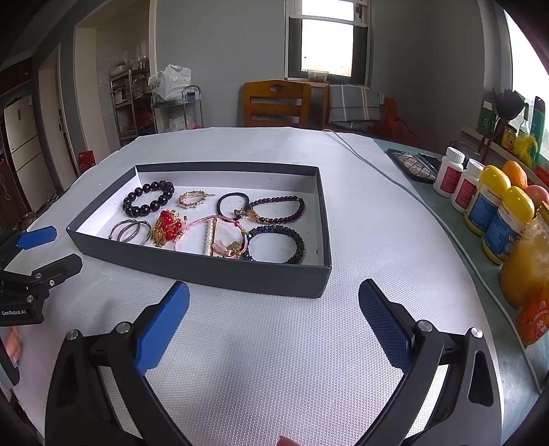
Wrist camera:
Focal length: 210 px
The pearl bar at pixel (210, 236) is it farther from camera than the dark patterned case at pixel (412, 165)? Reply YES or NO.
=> NO
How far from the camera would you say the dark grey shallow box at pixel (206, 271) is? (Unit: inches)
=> The camera is 6.1 inches from the dark grey shallow box at pixel (206, 271).
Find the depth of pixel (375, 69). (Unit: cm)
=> About 89.2 centimeters from the camera.
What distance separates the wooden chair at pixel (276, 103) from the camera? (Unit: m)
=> I'd say 1.120 meters.
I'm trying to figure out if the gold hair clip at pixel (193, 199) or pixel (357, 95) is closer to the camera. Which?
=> The gold hair clip at pixel (193, 199) is nearer the lens.
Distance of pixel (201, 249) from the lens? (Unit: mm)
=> That's 202 millimeters.
